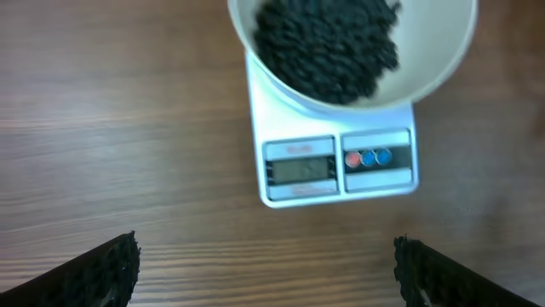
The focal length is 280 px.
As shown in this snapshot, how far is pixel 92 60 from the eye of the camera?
0.907 ft

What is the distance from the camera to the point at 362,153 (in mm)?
261

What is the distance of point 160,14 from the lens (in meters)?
0.283

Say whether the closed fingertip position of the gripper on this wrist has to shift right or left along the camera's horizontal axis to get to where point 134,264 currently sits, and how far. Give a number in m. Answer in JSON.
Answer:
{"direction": "left", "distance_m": 0.046}

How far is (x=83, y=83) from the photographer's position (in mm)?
275

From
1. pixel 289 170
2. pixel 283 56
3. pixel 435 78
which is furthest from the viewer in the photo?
pixel 289 170

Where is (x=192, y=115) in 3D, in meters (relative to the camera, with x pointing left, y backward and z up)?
(0.081, -0.277, 0.039)

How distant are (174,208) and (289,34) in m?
0.191

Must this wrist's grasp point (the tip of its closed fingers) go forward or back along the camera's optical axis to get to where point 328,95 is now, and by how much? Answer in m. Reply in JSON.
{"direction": "forward", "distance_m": 0.136}

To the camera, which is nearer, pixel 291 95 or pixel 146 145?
pixel 291 95

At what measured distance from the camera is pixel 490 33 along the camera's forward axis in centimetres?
29.7

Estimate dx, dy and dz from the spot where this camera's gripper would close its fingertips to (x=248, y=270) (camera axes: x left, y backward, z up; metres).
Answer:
(0.024, -0.174, -0.080)

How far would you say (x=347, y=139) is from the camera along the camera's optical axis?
10.22 inches

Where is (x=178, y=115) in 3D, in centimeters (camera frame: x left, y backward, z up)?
(9.5, -27.7, 3.9)

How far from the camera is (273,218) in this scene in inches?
10.76

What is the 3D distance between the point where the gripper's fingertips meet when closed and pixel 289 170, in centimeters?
16.4

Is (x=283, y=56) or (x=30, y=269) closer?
(x=283, y=56)

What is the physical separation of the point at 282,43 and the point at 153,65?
0.140m

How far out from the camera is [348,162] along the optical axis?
26.1cm

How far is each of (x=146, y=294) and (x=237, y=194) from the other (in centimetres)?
12.9

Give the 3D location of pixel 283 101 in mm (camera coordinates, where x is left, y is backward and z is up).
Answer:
(-9, -258, 50)

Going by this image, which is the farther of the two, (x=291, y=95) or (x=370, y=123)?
(x=370, y=123)

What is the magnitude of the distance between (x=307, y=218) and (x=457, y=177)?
0.162 meters

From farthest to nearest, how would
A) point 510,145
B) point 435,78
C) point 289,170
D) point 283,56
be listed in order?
1. point 510,145
2. point 289,170
3. point 283,56
4. point 435,78

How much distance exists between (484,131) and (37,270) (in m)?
0.469

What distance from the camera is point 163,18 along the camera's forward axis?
0.929 feet

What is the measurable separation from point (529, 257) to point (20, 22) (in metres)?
0.570
